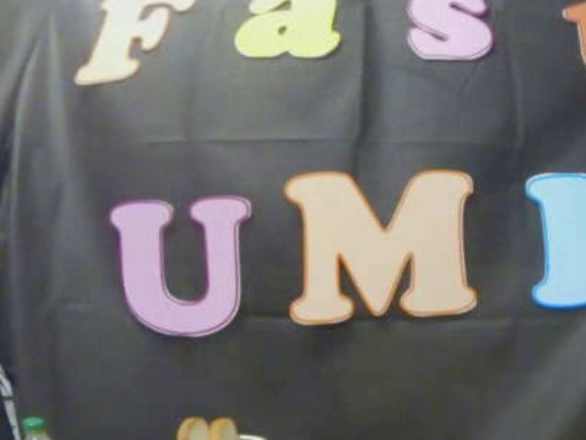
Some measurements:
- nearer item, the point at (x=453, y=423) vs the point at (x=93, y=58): the point at (x=453, y=423)
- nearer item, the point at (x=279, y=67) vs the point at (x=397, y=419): the point at (x=397, y=419)
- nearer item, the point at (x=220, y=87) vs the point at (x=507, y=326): the point at (x=507, y=326)
